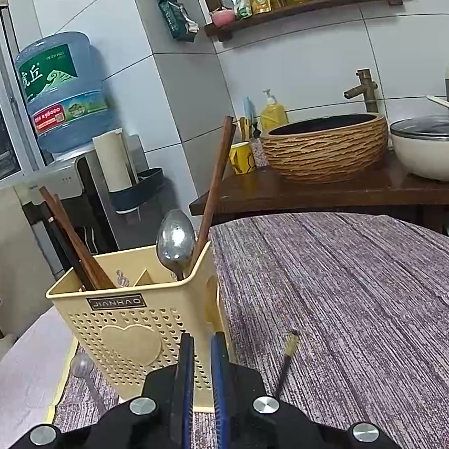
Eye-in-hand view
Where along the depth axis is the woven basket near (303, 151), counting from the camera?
Close to 74.2 centimetres.
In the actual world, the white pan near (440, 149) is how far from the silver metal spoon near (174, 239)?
~62.9 centimetres
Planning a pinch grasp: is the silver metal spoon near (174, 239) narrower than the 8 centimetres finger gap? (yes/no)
yes
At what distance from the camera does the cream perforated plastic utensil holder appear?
Looks like 25.1 centimetres.
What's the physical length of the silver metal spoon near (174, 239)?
Estimated 5.2 centimetres.
